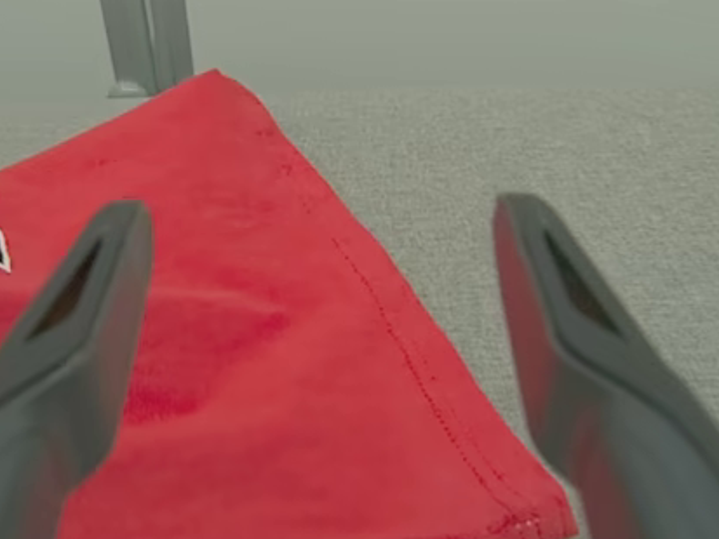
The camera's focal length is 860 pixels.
Operator: From this vantage point, how far off is the spot at 152,6, in cm? A rough figure will do. Don't use digits.
Robot: Seventy-three centimetres.
Operator: The spot at 216,26 further away than the spot at 430,251?
Robot: Yes.
Operator: What's the distance to the spot at 343,25 from the camera position, in cm? A rough figure will do. Don't use digits.
Robot: Seventy-five centimetres.
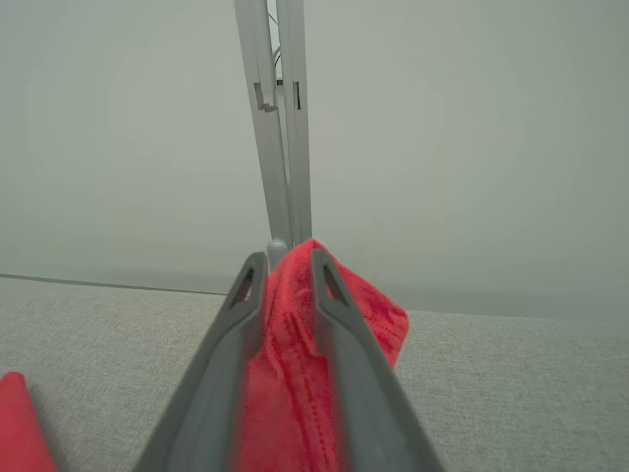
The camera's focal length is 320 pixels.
Operator: From this vantage point, how far off is the spot at 233,25, in cm? A rough figure will do. Don't use digits.
Robot: Thirty-nine centimetres.
Operator: What's the distance to the spot at 429,50 from the camera position, in cm? A rough figure will do. Don't use digits.
Robot: Thirty-nine centimetres.
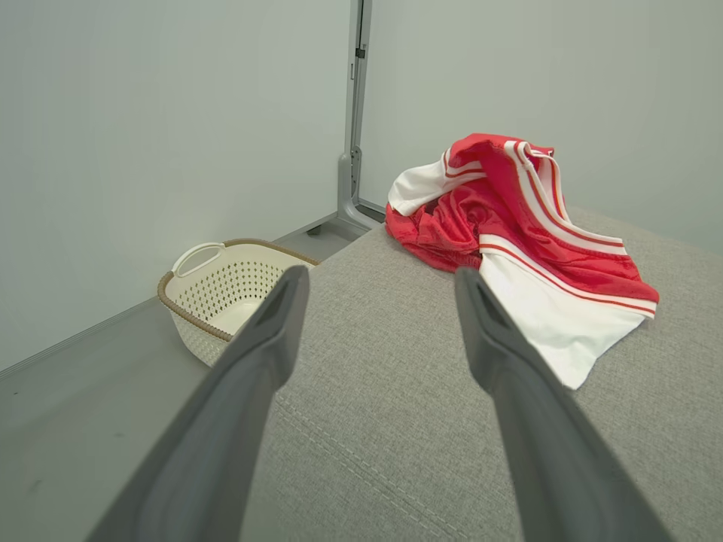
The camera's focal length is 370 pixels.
Operator: From this vantage point, how far off is the spot at 293,288, in cm? A rough figure will do. Don't use digits.
Robot: Nine centimetres.
Operator: What's the distance to the spot at 526,307 from the camera position, in cm? A rough figure will do. Don't use digits.
Robot: Twenty-nine centimetres.
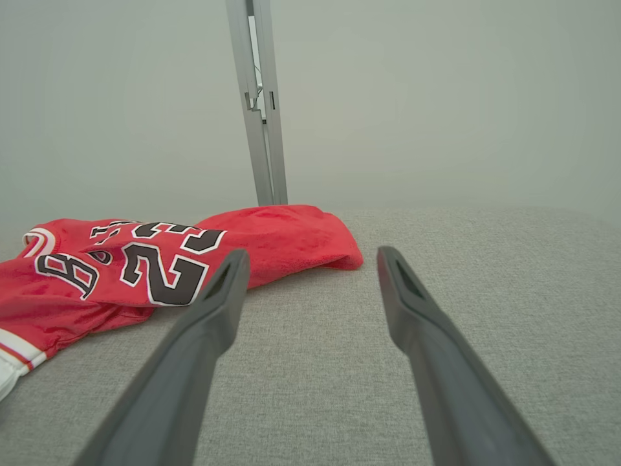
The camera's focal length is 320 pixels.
Operator: From this vantage point, how far off is the spot at 15,46, in cm? A rough figure will do. Don't use digits.
Robot: Sixty-five centimetres.
Operator: What's the distance to the spot at 308,332 from the camera position, in cm? A rough figure will do. Don't use digits.
Robot: Twenty-six centimetres.
